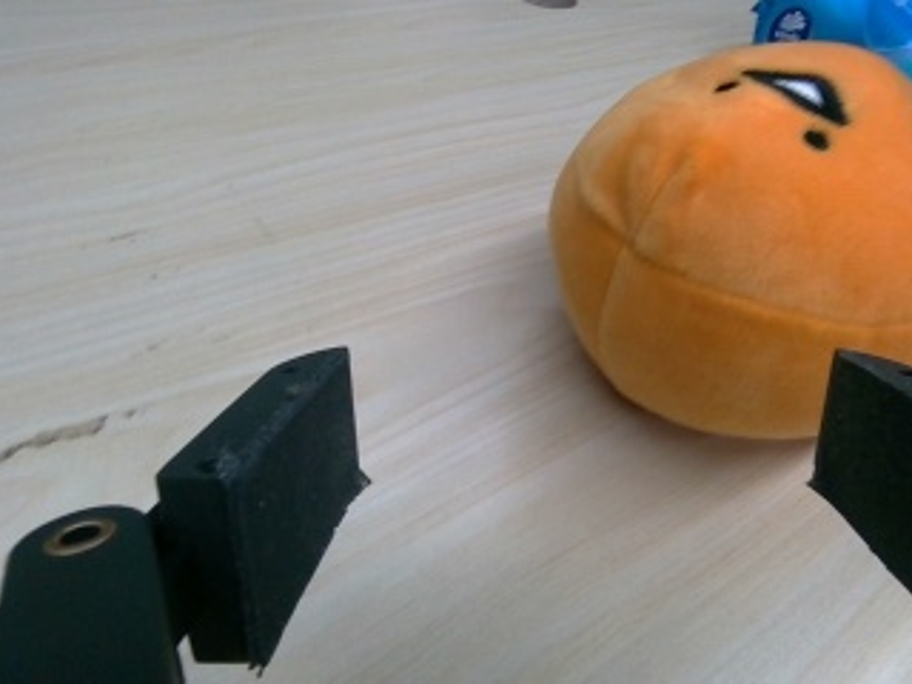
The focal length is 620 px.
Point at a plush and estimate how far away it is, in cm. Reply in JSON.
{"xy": [790, 220], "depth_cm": 14.7}
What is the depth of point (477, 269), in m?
0.235
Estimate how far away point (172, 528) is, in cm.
6.4
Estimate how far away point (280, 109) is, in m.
0.294
